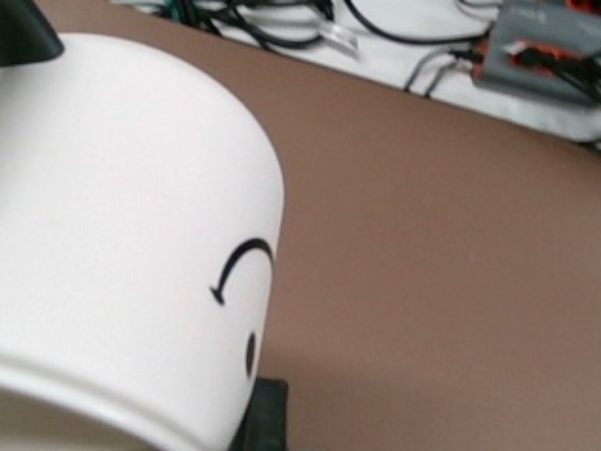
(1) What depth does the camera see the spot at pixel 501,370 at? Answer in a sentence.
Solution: From the viewpoint of this photo, the spot at pixel 501,370 is 474 mm away.
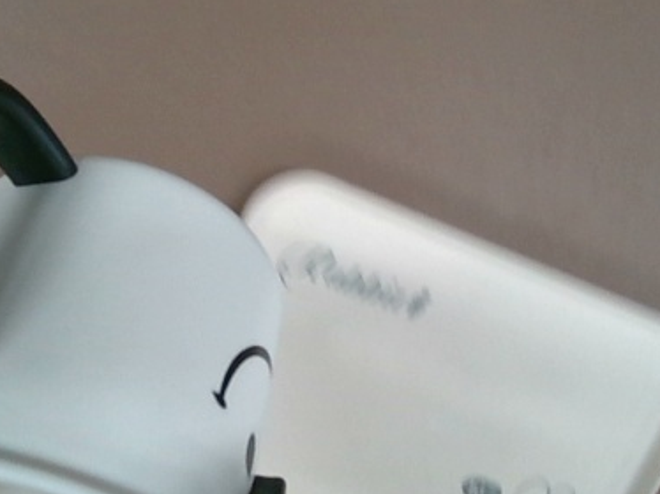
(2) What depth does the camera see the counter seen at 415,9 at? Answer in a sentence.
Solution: From the viewpoint of this photo, the counter seen at 415,9 is 365 mm away.
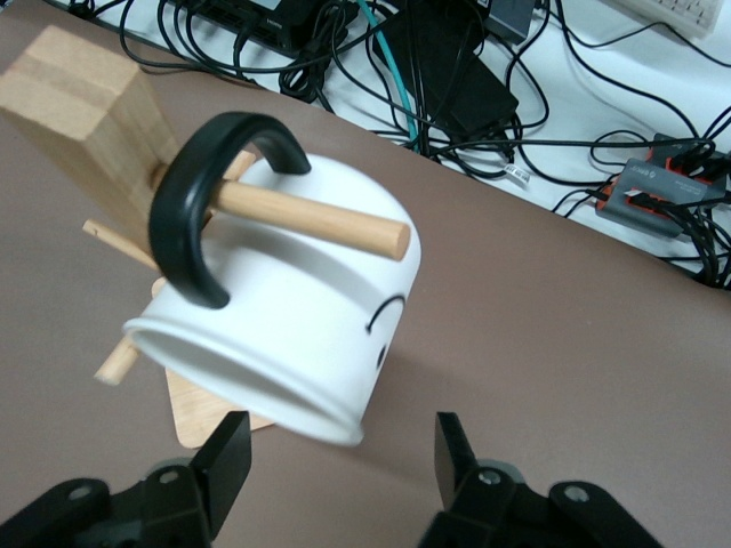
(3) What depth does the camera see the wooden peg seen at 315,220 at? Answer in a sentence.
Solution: From the viewpoint of this photo, the wooden peg seen at 315,220 is 114 mm away.
